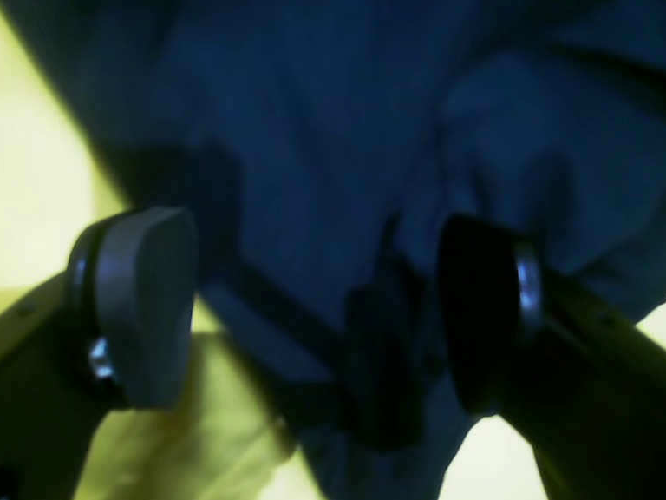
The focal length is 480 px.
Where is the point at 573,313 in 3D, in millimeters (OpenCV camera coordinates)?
(37, 10, 75)

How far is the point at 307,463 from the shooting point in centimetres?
19.2

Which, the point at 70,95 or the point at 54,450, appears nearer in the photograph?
the point at 54,450

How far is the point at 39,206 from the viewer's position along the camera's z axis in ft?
0.420

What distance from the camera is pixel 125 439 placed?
0.162 meters

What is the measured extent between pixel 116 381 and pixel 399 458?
0.156 metres

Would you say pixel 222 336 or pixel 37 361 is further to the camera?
pixel 222 336

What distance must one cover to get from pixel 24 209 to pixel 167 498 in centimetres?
11.6

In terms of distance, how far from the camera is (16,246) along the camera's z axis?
0.422 feet

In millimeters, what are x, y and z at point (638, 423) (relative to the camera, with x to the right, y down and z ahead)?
(39, 22, 61)

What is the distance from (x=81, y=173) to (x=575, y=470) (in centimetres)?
13.3

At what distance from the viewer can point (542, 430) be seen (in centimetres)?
7.8

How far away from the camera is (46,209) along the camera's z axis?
0.423ft

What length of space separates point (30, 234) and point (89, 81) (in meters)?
0.045

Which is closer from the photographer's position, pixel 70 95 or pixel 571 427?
pixel 571 427

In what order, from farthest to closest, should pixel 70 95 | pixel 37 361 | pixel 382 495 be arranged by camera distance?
pixel 382 495 → pixel 70 95 → pixel 37 361

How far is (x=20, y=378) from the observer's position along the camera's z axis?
6.3 cm

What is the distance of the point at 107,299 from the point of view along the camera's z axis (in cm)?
7.5

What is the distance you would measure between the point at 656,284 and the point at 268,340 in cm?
18.8

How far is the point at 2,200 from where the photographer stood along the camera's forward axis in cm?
12.4

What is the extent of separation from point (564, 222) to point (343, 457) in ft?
0.411

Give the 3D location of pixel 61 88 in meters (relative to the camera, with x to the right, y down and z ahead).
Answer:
(-0.071, -0.042, 0.122)

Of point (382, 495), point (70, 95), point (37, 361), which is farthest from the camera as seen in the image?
point (382, 495)
